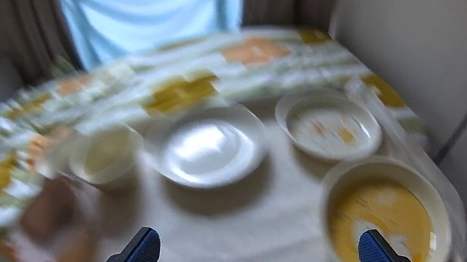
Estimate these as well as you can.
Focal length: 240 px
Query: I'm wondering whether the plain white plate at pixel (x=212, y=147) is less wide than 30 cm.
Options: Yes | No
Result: Yes
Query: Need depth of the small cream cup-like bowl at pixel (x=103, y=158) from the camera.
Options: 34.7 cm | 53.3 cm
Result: 34.7 cm
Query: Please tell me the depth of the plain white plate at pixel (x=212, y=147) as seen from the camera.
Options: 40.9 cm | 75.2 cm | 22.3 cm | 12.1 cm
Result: 40.9 cm
